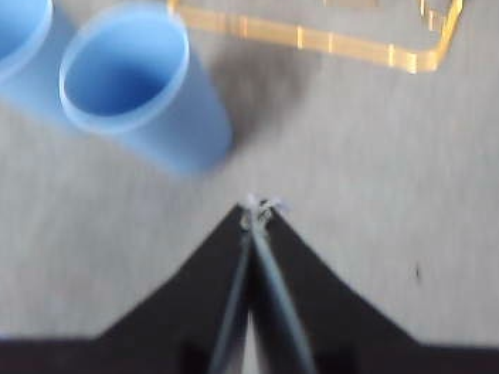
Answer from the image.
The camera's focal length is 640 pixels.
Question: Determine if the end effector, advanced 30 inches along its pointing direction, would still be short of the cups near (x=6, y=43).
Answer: no

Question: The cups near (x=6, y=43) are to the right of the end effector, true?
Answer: no

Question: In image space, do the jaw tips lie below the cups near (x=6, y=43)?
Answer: yes

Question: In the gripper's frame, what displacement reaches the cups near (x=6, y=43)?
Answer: left 7.3 inches; down 2.4 inches; forward 13.3 inches

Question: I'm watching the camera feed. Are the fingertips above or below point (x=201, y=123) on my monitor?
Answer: below

